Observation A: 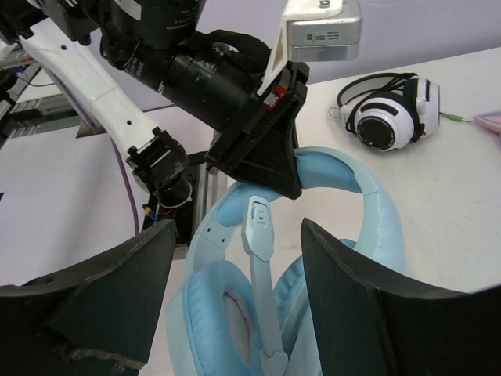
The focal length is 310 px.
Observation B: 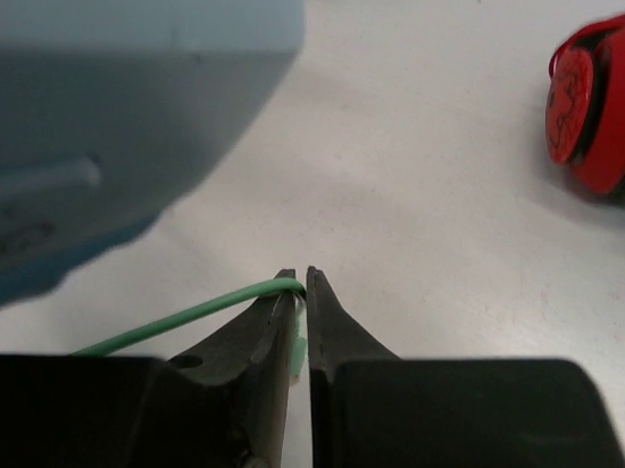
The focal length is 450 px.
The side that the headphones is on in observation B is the right.
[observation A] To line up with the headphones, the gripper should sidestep right.
